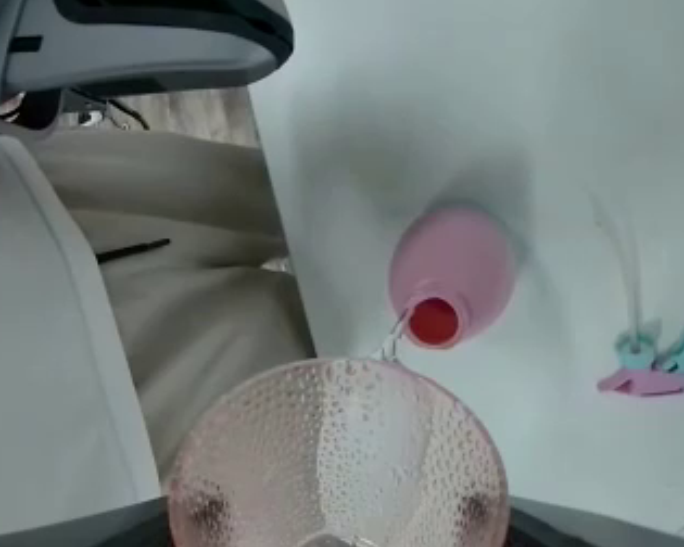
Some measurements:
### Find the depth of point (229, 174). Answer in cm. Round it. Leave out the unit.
39

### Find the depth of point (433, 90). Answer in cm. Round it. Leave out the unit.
24

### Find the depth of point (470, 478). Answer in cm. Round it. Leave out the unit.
7

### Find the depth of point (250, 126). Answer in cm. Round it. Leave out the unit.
122

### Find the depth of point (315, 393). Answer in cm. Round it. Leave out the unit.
9

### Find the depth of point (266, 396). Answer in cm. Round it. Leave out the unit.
9

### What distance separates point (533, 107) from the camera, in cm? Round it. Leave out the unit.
22

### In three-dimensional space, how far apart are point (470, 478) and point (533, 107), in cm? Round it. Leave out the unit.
25

